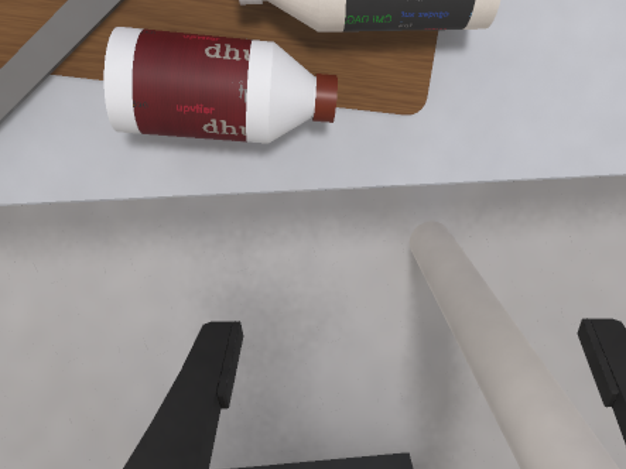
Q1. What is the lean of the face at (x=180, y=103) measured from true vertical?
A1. About 78 deg.

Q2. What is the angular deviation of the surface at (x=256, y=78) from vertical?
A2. About 67 deg.

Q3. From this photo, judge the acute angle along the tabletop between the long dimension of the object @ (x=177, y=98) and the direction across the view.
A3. About 4 deg.

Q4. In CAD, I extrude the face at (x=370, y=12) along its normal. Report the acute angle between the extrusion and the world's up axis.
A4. About 41 deg.

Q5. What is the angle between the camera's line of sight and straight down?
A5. About 21 deg.

